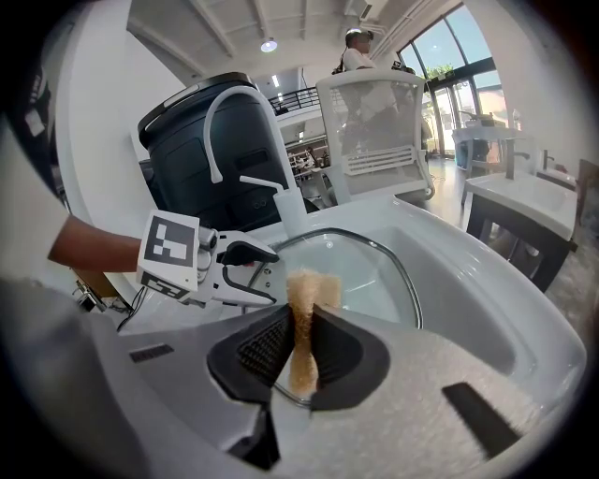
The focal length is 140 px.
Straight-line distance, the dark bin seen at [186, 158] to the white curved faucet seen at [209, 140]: 214 mm.
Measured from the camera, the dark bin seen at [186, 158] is 373 mm away.
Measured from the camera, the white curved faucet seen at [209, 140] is 267 mm away.
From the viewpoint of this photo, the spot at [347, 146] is 493 mm away.
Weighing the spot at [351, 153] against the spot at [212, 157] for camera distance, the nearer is the spot at [212, 157].
